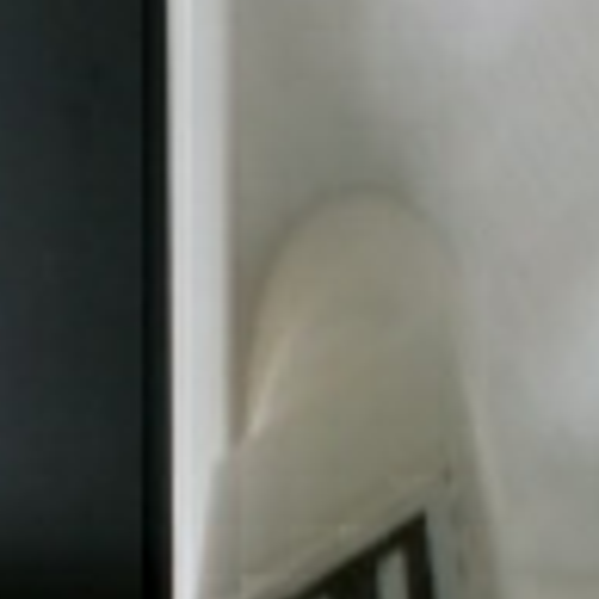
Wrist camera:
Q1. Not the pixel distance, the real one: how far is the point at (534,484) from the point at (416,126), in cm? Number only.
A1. 3.8

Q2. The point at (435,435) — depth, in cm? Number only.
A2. 10.2

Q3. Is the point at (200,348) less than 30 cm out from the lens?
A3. Yep.

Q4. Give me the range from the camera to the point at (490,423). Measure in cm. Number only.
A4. 15.1

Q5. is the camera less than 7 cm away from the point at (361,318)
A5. Nope.

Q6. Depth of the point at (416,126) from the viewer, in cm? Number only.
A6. 14.1

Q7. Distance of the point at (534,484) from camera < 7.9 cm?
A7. Nope.

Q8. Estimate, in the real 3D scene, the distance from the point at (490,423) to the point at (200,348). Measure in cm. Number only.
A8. 5.4

